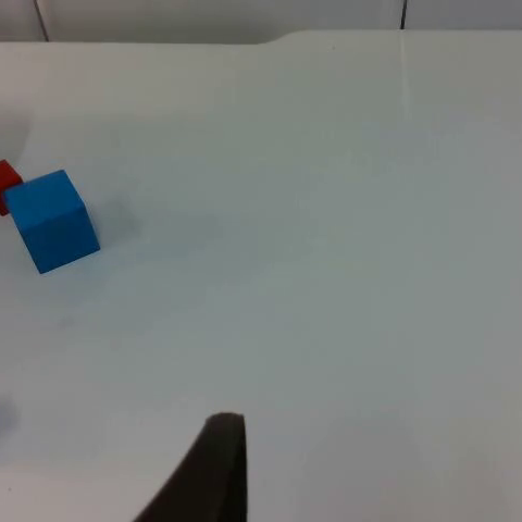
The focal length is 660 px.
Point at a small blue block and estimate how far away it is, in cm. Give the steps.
Position in the image: (47, 207)
Edges: (33, 179), (72, 261)
Apparent size = √((72 - 33)² + (261 - 179)²) = 91 px
True size ≈ 6.7 cm
Distance from the camera = focal length · true size / apparent size = 660 · 6.7 / 91 = 48.6 cm
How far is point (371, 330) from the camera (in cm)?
47.0
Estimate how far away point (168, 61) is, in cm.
70.2
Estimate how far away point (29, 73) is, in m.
0.69
